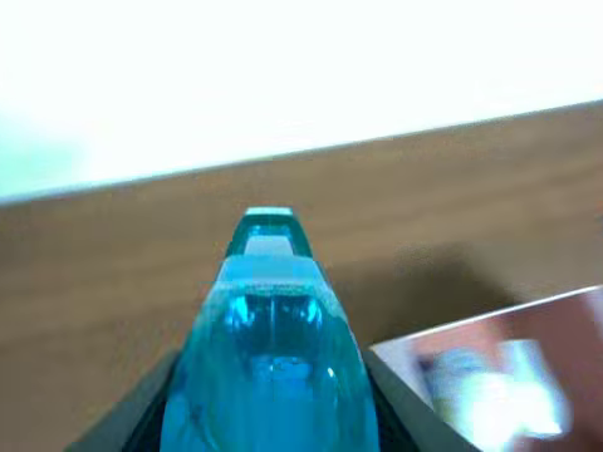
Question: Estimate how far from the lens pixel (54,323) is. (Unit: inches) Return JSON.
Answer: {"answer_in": 15.3}

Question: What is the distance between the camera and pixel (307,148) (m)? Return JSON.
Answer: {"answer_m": 0.504}

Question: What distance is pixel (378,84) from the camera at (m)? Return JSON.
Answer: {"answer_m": 0.443}

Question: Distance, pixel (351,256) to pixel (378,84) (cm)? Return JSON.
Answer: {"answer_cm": 18.8}

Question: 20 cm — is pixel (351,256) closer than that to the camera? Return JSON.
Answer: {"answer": false}

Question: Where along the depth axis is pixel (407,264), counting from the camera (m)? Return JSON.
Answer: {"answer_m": 0.464}

